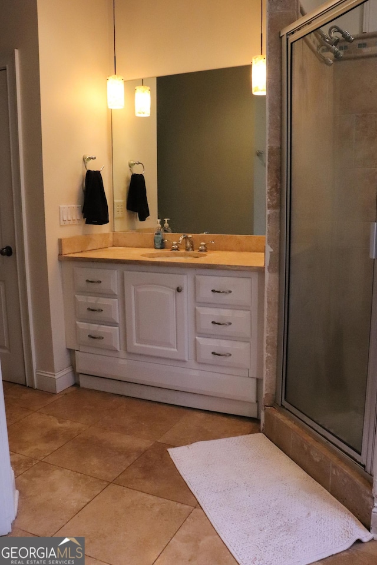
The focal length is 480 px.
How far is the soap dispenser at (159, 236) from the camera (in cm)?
319.3
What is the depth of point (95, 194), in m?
3.068
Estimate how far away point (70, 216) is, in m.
3.002
